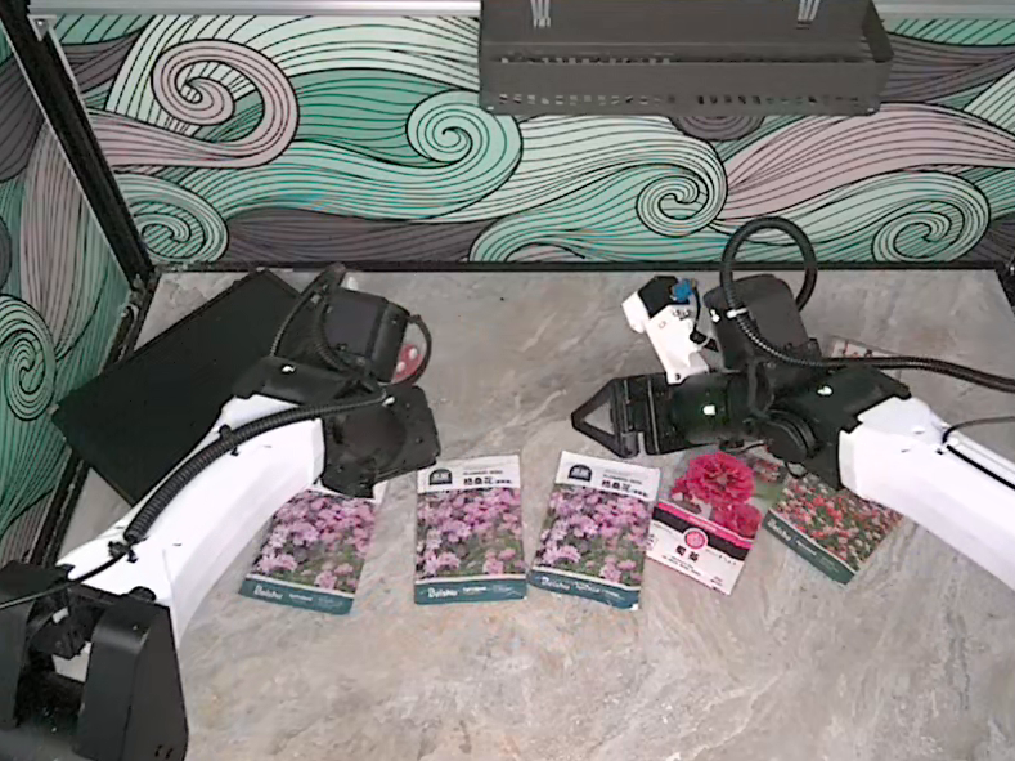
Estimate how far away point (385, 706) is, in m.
0.873
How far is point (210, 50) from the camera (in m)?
1.033
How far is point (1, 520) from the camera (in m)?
0.971
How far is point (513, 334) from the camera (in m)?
1.168
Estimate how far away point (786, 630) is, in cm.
91.9
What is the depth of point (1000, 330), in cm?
117.8
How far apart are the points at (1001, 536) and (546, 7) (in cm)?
67.2
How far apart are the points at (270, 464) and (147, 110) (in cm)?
69.6
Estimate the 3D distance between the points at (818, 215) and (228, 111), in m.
0.752
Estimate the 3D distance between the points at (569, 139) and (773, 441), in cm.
58.3
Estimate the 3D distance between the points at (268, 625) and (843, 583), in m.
0.577
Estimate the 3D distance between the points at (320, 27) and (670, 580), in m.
0.701
